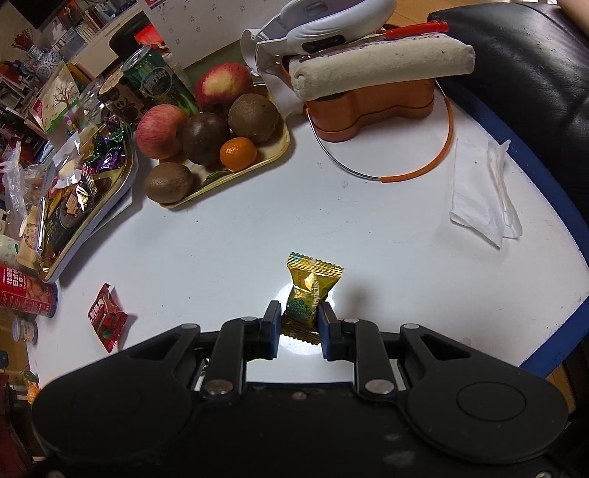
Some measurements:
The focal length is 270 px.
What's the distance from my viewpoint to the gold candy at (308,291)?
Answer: roughly 0.144 meters
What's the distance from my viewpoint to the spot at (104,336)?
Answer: roughly 0.267 meters
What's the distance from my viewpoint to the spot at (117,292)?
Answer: roughly 0.313 meters
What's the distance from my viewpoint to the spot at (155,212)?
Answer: roughly 0.333 meters
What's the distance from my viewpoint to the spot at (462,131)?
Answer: roughly 0.251 meters
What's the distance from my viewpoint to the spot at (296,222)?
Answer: roughly 0.272 meters
